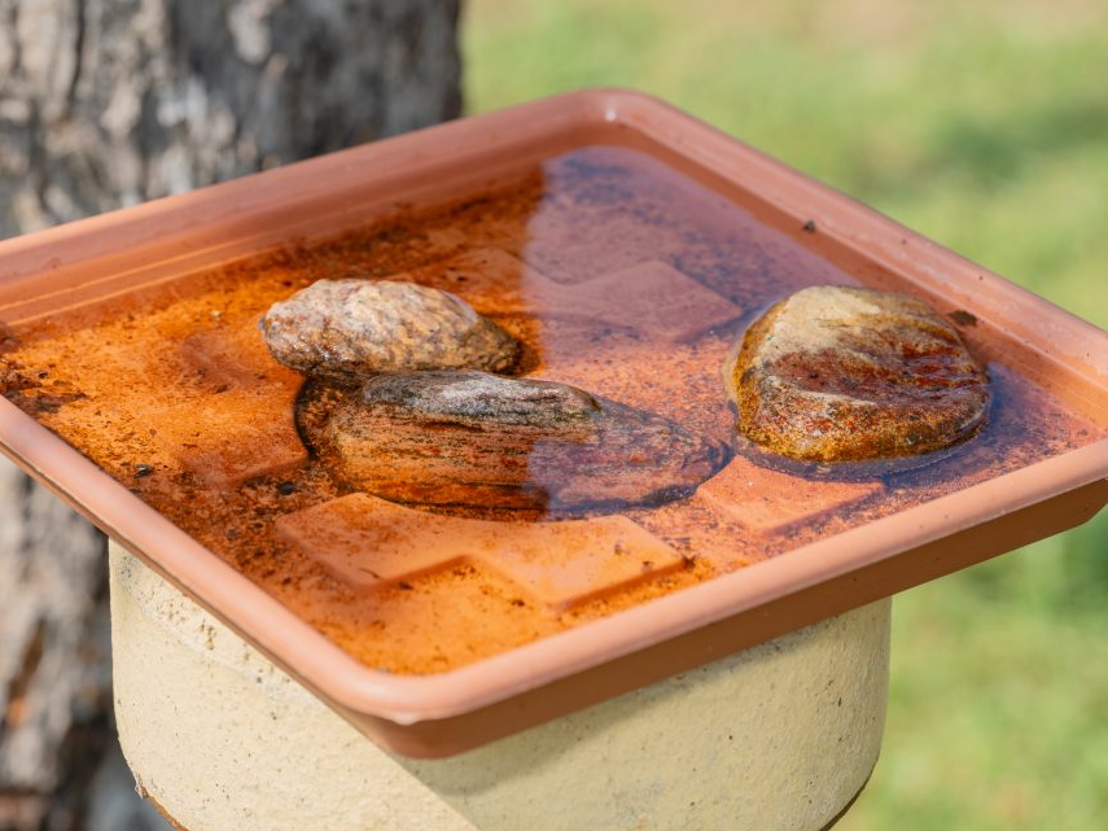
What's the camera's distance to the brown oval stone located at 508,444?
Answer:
I'd say 81.9 cm.
